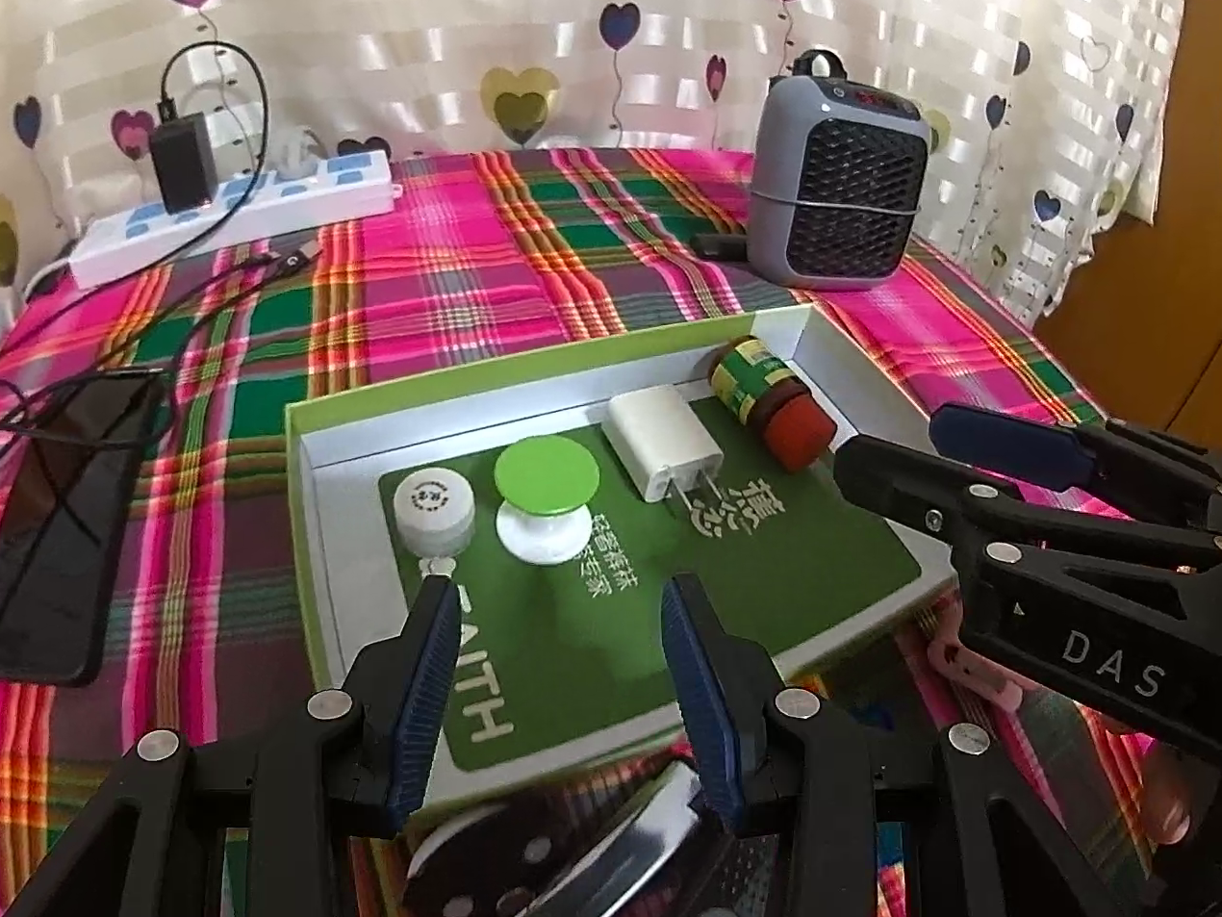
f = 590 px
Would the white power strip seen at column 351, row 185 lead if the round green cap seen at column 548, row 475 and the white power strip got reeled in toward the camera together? no
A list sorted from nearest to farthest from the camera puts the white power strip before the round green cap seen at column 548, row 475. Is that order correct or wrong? wrong
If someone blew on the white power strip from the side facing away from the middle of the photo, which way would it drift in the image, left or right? right
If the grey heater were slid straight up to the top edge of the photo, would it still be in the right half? yes
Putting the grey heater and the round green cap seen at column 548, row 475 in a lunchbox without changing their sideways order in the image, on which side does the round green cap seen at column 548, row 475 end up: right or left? left
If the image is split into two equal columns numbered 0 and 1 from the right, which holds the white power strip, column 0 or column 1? column 1
